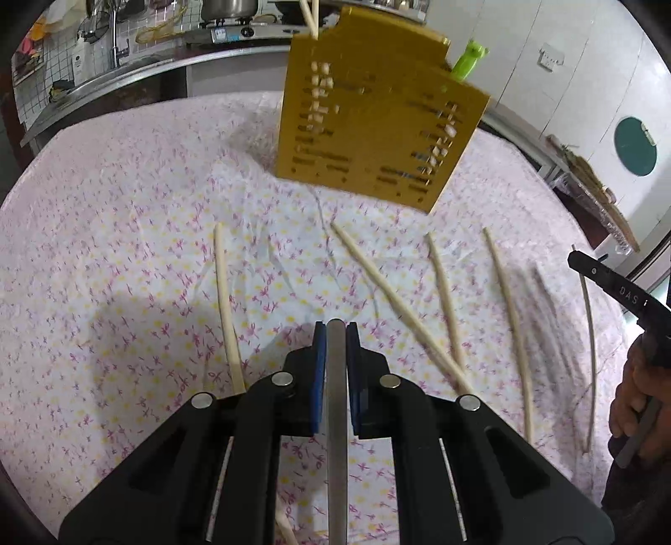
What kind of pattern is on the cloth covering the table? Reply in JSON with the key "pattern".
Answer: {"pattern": "floral"}
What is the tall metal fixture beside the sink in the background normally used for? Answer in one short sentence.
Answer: It is normally used to supply running water for washing.
the yellow slotted utensil holder at pixel (377, 122) vs the spot at pixel (337, 419), which is further away
Answer: The yellow slotted utensil holder.
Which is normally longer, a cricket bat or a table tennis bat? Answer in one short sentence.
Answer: A cricket bat is normally longer than a table tennis bat.
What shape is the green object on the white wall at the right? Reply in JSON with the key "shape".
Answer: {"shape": "round"}
